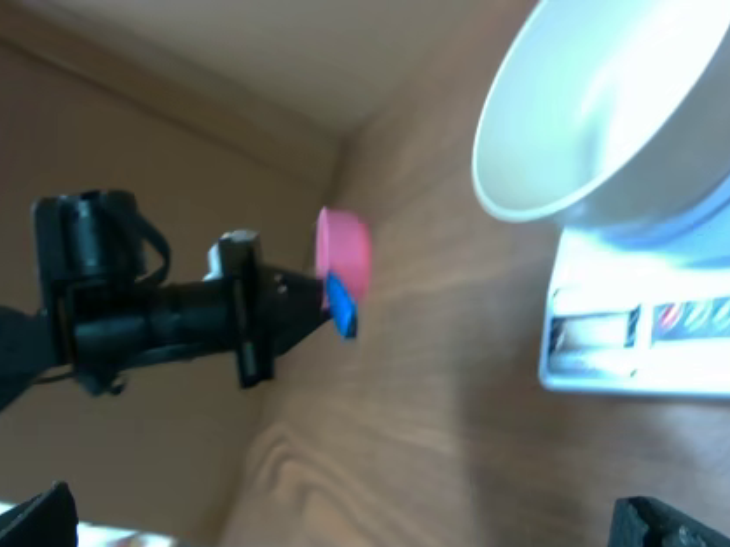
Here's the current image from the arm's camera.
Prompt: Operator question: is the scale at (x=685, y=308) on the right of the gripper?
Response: yes

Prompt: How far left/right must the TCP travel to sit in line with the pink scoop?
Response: About 0.007 meters left, I think.

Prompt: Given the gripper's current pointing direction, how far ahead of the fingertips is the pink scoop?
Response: Approximately 0.301 meters.

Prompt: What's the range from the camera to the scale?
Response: I'd estimate 0.276 meters.

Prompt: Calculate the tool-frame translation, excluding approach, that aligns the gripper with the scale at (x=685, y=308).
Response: Move 0.162 meters right and 0.041 meters down.

